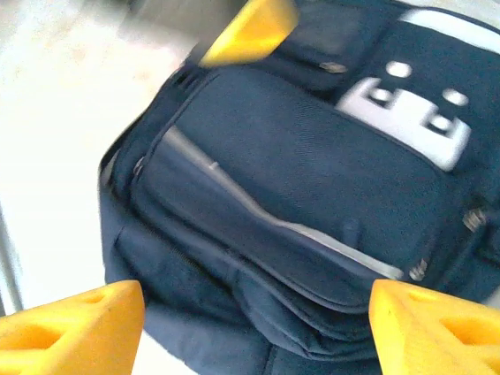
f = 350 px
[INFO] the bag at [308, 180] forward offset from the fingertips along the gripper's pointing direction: 18.0 centimeters
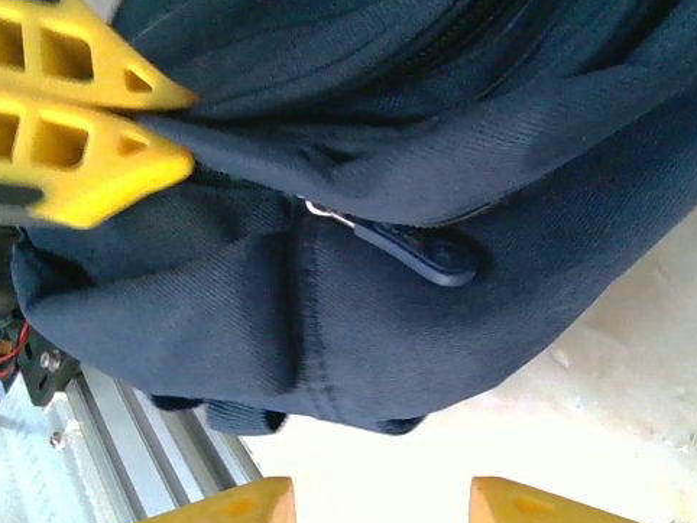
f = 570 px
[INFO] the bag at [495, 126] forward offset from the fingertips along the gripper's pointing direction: 4.4 centimeters
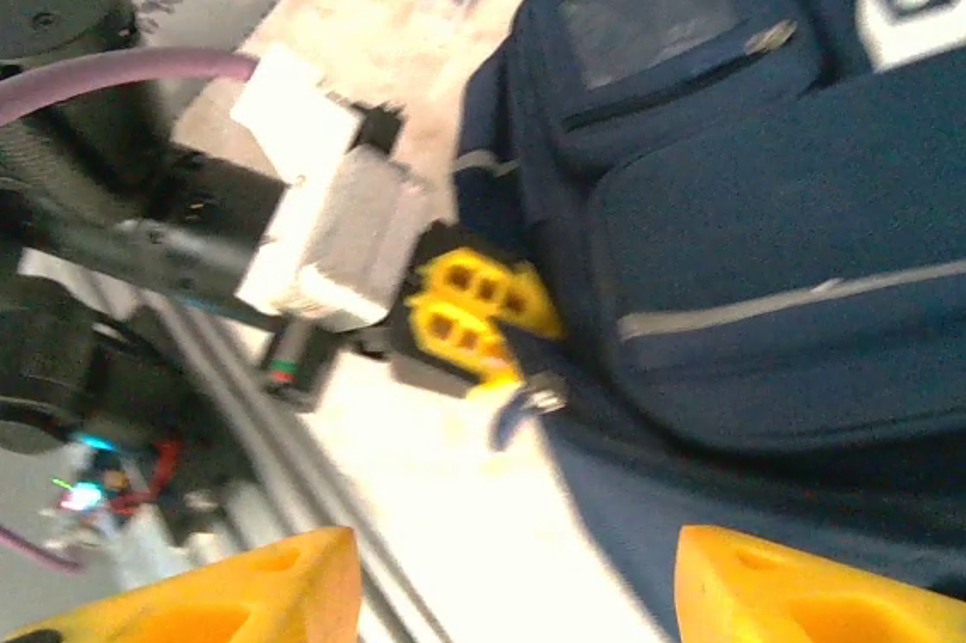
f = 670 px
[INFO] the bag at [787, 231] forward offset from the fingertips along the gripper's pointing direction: 14.6 centimeters
